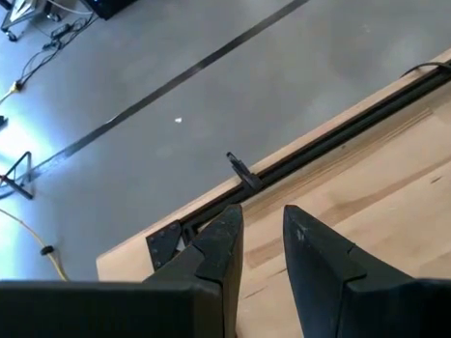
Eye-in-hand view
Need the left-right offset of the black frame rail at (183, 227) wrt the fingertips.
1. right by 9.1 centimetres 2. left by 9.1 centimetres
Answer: 2
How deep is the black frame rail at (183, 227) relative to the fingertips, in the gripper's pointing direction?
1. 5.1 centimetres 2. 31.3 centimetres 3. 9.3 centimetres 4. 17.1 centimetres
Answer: 2
